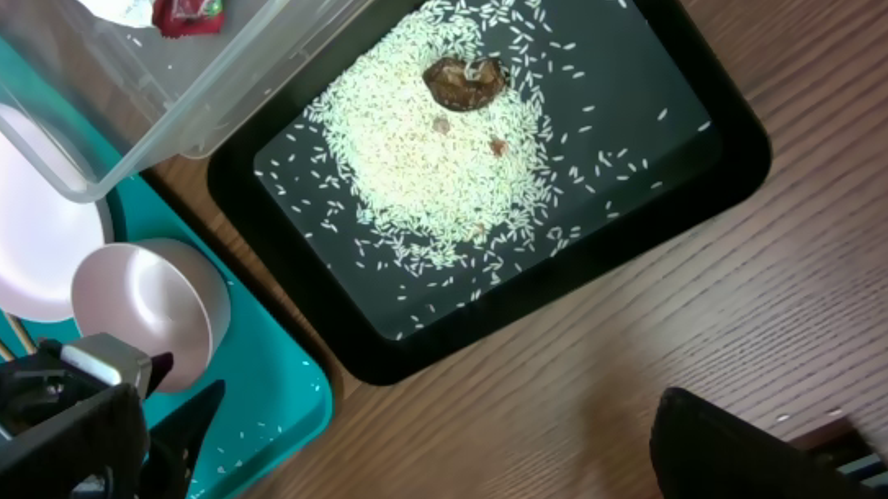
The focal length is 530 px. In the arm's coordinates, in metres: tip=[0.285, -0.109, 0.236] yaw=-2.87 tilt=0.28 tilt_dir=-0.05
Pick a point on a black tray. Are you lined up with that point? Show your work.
Black tray: pixel (700, 141)
Where the gripper would land: (505, 148)
Gap right in the image ≈ 0.102 m
Gap up in the image ≈ 0.010 m
Image right, in the arm's axes = (cos(yaw), sin(yaw)) = (cos(-2.87), sin(-2.87)) = (-0.963, -0.268)
Image up, in the arm's axes = (-sin(yaw), cos(yaw)) = (0.268, -0.963)
Move = gap right · image right + gap up · image up = 0.102 · (-0.963, -0.268) + 0.010 · (0.268, -0.963) = (-0.096, -0.037) m
New position = tip + move = (0.285, -0.109) + (-0.096, -0.037) = (0.189, -0.146) m
Length of the move = √((-0.096)² + (-0.037)²) = 0.103 m
Lined up (within 0.02 m)? 0.103 ≥ 0.02, so no
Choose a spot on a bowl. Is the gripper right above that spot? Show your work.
Bowl: pixel (148, 290)
Where the gripper would land: (505, 148)
Gap right in the image ≈ -0.265 m
Gap up in the image ≈ -0.127 m
Image right, in the arm's axes = (cos(yaw), sin(yaw)) = (cos(-2.87), sin(-2.87)) = (-0.963, -0.268)
Image up, in the arm's axes = (-sin(yaw), cos(yaw)) = (0.268, -0.963)
Move = gap right · image right + gap up · image up = -0.265 · (-0.963, -0.268) + (-0.127) · (0.268, -0.963) = (0.221, 0.193) m
New position = tip + move = (0.285, -0.109) + (0.221, 0.193) = (0.506, 0.084) m
Length of the move = √(0.221² + 0.193²) = 0.293 m
Lined up (within 0.02 m)? 0.293 ≥ 0.02, so no
